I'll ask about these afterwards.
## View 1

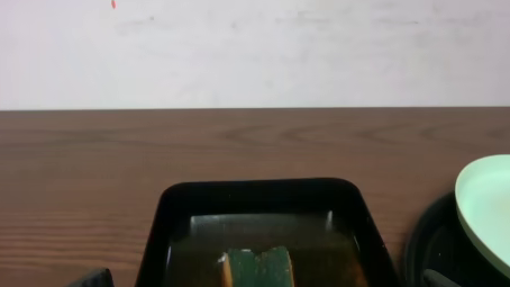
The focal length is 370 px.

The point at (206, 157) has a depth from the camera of 0.47 m.
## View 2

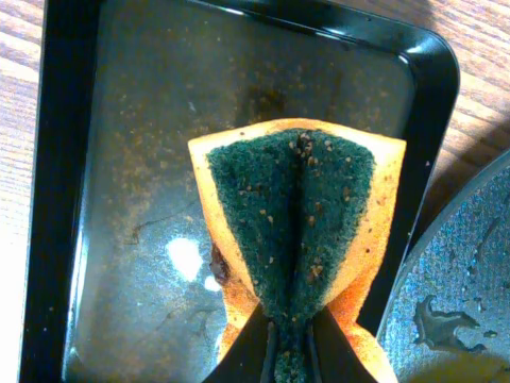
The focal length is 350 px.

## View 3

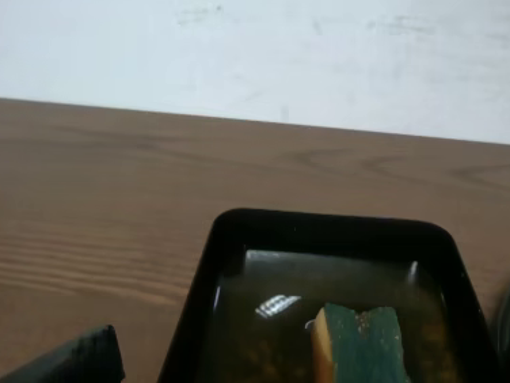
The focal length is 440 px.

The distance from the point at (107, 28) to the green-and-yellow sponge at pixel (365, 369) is 0.52 m.
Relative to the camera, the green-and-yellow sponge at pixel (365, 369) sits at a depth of 0.24 m.
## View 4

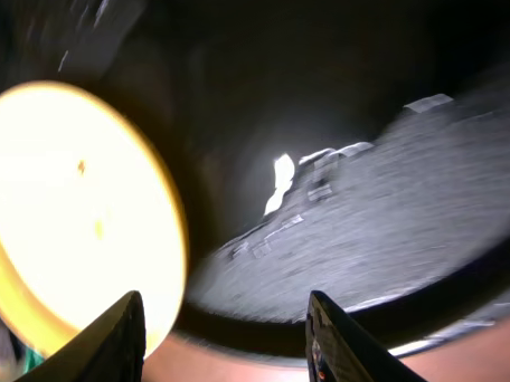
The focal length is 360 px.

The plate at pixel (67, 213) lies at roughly 0.24 m from the camera.
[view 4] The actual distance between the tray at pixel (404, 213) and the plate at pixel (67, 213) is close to 0.21 m.
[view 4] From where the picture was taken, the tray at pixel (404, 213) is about 0.15 m away.
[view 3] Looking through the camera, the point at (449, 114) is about 0.55 m away.
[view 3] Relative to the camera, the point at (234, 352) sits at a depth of 0.29 m.
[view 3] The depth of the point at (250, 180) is 0.47 m.
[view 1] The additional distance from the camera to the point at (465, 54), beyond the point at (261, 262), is 0.29 m.
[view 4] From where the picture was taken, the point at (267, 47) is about 0.15 m away.
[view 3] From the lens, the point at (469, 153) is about 0.54 m away.
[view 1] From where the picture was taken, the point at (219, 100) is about 0.60 m away.
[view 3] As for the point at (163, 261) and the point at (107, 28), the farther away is the point at (107, 28).
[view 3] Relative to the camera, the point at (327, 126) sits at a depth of 0.59 m.
